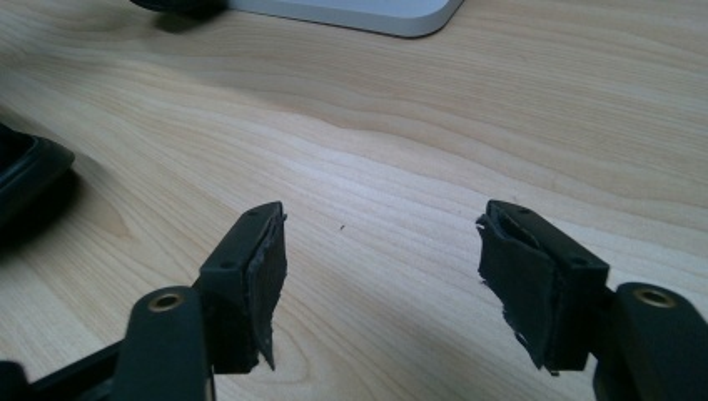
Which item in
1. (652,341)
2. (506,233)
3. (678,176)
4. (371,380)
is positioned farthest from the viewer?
(678,176)

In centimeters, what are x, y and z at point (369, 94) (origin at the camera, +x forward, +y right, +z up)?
(21.0, 1.0, 6.1)

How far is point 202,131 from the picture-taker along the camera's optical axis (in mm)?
217

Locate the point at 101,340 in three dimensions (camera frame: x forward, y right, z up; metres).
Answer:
(0.152, -0.107, -0.059)

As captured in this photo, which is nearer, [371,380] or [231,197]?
[371,380]

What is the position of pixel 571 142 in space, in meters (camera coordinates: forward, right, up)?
(0.167, 0.101, 0.027)

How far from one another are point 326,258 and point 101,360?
100 millimetres

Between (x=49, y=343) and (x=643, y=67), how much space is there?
0.311 meters

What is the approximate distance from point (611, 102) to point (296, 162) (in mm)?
160

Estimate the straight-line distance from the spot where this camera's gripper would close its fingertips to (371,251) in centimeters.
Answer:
4.4

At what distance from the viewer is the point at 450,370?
0.124 m

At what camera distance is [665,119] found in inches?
6.54

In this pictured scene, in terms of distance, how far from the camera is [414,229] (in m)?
0.156

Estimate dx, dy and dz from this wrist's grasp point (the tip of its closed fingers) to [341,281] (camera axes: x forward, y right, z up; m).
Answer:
(0.036, -0.014, -0.027)

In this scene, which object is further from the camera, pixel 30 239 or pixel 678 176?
pixel 30 239

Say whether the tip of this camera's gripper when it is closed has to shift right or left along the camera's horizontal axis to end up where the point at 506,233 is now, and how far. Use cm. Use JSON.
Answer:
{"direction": "right", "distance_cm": 2.9}

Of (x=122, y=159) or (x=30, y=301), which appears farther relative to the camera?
(x=122, y=159)

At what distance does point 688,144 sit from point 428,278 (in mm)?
129

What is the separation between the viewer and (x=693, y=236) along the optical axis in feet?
0.443

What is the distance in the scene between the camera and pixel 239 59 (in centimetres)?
25.4

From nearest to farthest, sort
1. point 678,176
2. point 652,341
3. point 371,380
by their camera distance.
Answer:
point 652,341, point 371,380, point 678,176

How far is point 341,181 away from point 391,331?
0.246 ft

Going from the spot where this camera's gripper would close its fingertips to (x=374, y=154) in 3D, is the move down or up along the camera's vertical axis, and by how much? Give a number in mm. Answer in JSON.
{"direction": "up", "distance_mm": 30}

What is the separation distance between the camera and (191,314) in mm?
61

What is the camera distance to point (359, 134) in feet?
0.633

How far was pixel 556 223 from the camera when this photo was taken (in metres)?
0.147

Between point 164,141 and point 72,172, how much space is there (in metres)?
0.058
